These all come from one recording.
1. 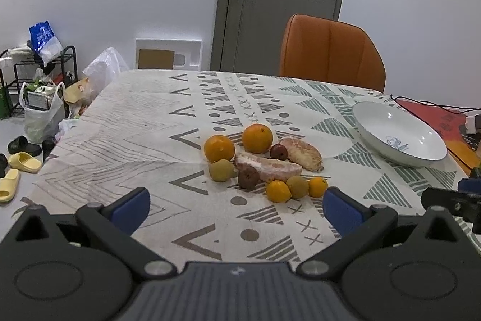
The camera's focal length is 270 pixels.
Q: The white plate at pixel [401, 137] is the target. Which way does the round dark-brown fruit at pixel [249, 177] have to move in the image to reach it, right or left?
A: Right
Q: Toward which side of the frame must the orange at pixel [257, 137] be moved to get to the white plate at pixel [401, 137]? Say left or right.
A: Right
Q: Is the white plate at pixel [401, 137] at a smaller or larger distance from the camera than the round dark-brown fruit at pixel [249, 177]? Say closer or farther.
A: Farther
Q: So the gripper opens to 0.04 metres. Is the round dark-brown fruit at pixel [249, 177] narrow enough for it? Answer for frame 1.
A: Yes
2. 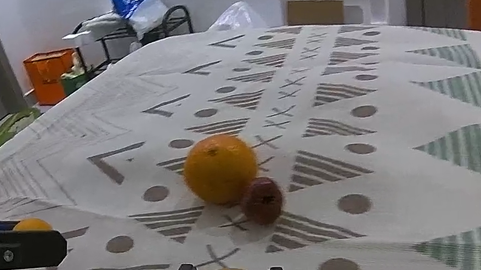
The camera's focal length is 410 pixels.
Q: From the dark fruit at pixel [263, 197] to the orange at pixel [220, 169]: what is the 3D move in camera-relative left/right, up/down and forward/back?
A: Left 0.022 metres, then up 0.014 metres, then forward 0.013 metres
